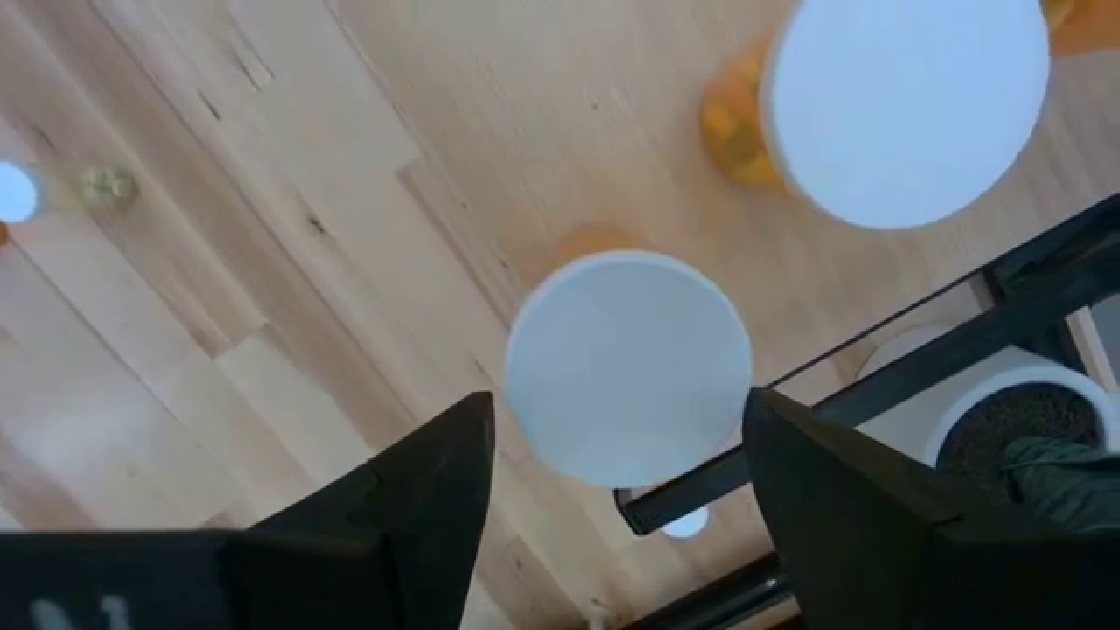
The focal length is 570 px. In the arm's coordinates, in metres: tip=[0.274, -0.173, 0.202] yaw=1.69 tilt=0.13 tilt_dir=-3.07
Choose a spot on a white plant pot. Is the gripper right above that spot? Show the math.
White plant pot: at (912, 427)
Where the gripper would land: (621, 413)
Gap right in the picture ≈ 0.159 m
Gap up in the picture ≈ -0.072 m
Picture right, in the arm's axes = (cos(yaw), sin(yaw)) = (cos(1.69), sin(1.69)) = (-0.119, 0.993)
Picture up, in the arm's axes = (-sin(yaw), cos(yaw)) = (-0.993, -0.119)
Move = gap right × picture right + gap up × picture up = 0.159 × (-0.119, 0.993) + (-0.072) × (-0.993, -0.119) = (0.053, 0.166) m
New position = tip + move = (0.274, -0.173) + (0.053, 0.166) = (0.327, -0.007) m
Length of the move = √(0.053² + 0.166²) = 0.174 m
Lined up (within 0.02 m)? 0.174 ≥ 0.02, so no
